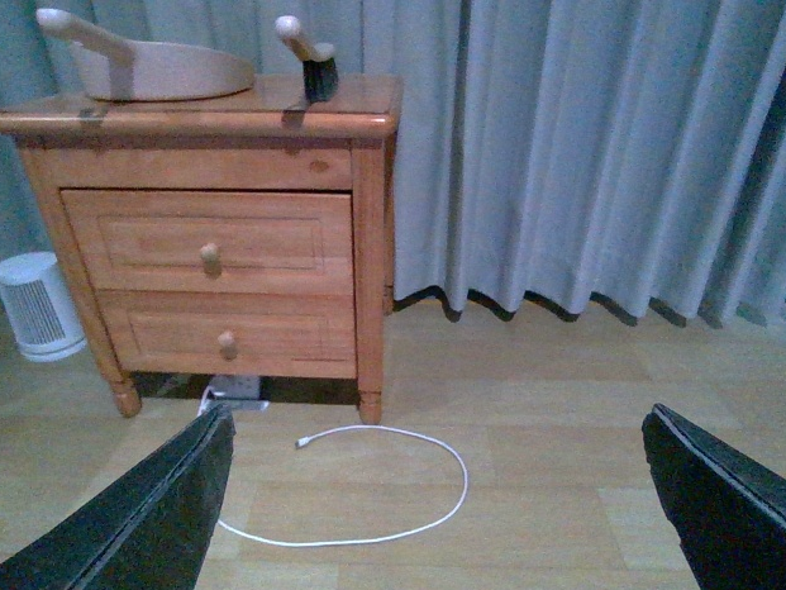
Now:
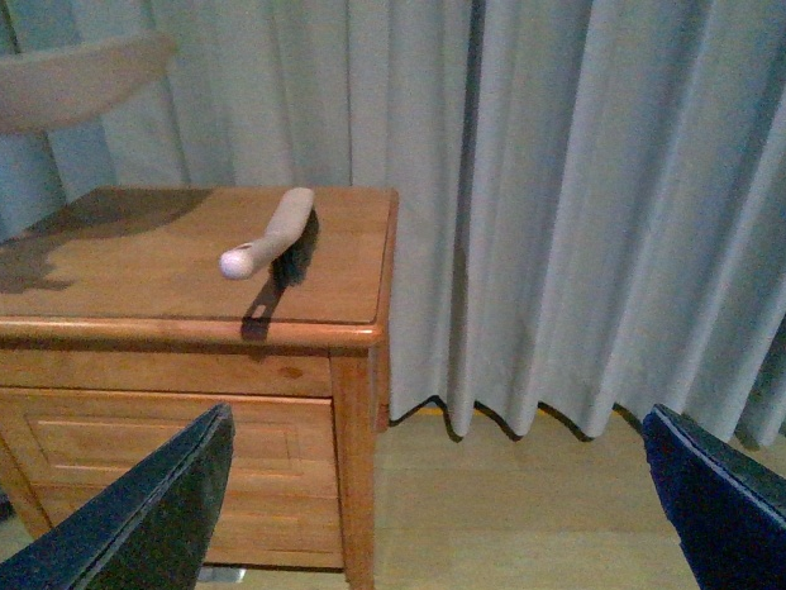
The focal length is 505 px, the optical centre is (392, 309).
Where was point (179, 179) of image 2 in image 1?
hidden
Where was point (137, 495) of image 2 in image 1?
on the gripper
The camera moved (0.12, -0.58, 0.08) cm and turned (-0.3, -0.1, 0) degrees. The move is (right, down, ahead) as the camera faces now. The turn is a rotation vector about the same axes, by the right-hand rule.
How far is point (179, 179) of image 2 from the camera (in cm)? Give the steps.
In image 1: hidden, so can't triangulate
Depth ≈ 80.6 cm
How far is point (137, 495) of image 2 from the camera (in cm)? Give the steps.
In image 1: it moves with the camera, so can't triangulate
Depth ≈ 7.3 cm
